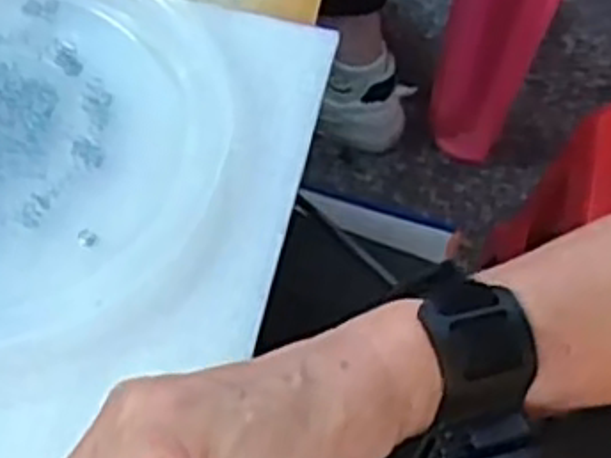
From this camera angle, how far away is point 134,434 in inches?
11.58

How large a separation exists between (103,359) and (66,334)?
0.066ft

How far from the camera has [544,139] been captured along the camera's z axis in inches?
44.29

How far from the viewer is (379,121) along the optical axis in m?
1.086

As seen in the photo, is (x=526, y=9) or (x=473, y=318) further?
(x=526, y=9)

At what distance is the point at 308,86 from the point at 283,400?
9.78 inches

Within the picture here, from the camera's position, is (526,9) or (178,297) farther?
(526,9)

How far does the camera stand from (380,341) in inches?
13.54

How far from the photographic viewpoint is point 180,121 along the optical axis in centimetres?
51.4

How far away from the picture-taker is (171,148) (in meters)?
0.503

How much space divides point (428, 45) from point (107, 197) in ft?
2.486

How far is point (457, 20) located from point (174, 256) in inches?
25.28

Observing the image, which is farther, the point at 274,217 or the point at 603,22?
the point at 603,22

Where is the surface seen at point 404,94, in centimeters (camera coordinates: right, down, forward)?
(10.3, -14.1, 107.3)

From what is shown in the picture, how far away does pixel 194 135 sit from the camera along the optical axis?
51.0 cm

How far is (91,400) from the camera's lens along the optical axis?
0.430m

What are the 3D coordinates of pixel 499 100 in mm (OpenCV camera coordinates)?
(202, -134, 1074)

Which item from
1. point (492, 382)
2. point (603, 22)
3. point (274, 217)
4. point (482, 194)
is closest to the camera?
point (492, 382)

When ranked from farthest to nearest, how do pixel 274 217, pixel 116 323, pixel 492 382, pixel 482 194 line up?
1. pixel 482 194
2. pixel 274 217
3. pixel 116 323
4. pixel 492 382

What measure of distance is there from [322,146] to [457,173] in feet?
0.487

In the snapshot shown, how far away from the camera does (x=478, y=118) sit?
43.17 inches

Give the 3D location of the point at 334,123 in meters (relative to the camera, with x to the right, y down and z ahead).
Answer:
(0.031, -0.112, 1.082)

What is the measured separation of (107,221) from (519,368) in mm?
213
